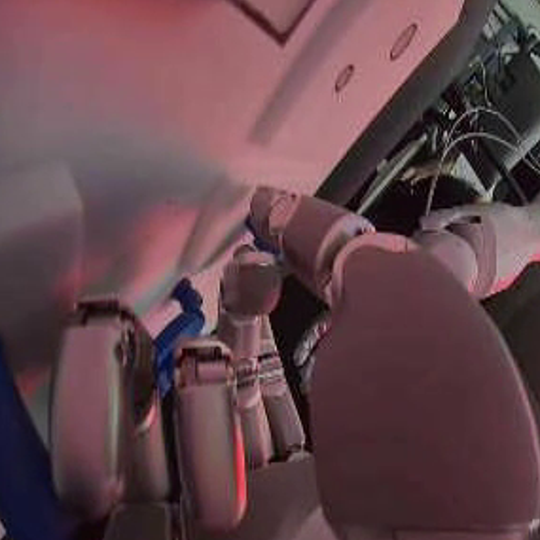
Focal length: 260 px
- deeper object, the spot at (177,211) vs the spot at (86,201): the spot at (177,211)
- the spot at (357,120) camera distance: 0.180 m
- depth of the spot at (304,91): 0.106 m
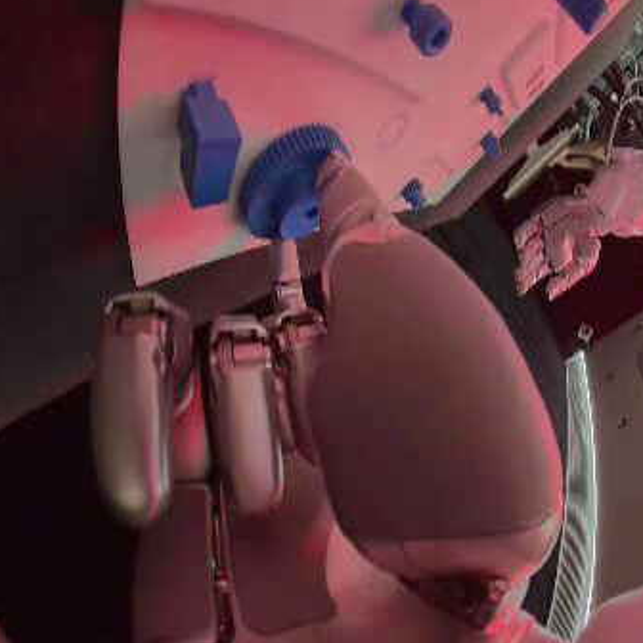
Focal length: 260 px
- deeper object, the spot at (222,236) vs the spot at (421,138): the spot at (421,138)
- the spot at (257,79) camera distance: 0.067 m
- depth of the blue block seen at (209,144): 0.053 m
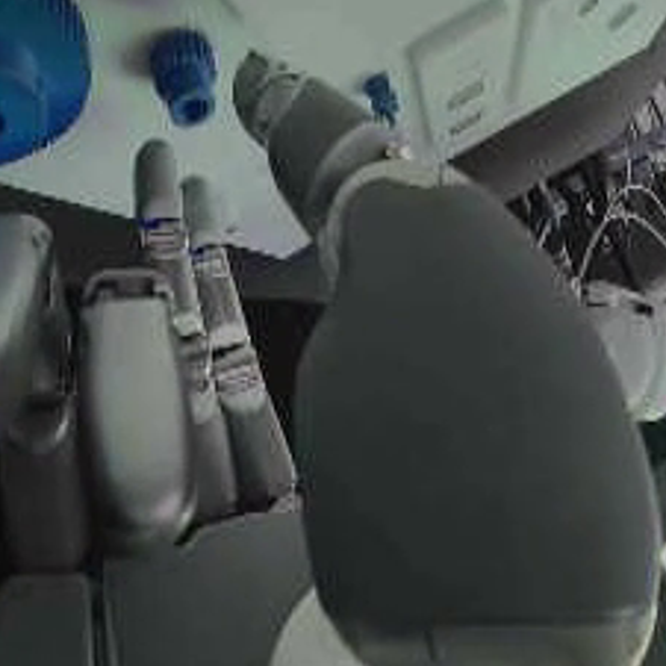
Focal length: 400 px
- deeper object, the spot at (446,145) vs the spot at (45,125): the spot at (446,145)
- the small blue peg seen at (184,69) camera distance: 0.107 m
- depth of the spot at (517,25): 0.176 m
